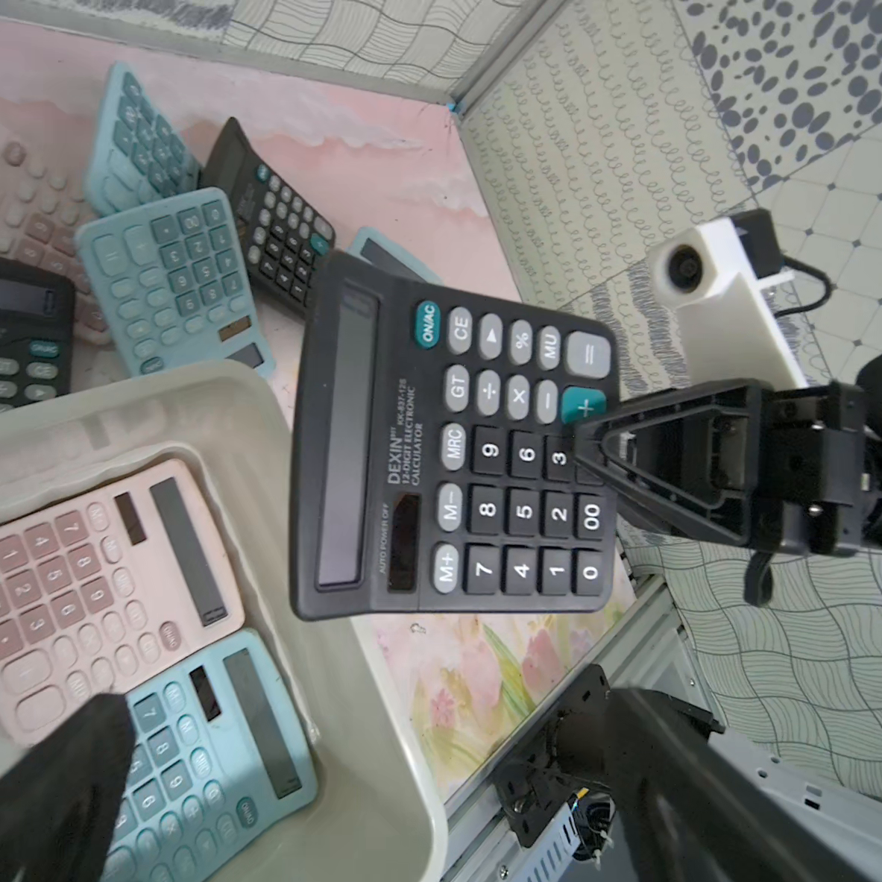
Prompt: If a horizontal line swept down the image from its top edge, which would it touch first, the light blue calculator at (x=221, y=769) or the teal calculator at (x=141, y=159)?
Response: the teal calculator

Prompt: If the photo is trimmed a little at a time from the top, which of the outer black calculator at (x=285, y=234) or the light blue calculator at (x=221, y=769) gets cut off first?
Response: the outer black calculator

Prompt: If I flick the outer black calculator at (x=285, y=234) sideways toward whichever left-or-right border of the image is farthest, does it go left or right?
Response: right

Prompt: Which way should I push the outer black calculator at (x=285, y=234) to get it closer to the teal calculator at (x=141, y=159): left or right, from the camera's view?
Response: left

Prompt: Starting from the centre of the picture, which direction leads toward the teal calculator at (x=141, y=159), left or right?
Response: left

